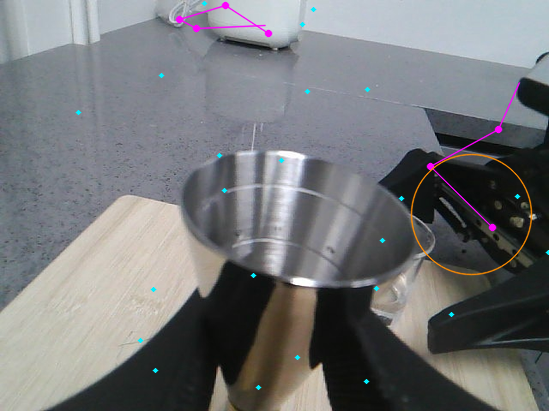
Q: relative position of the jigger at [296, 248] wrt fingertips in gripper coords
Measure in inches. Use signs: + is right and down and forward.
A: [0.2, -0.8, -0.1]
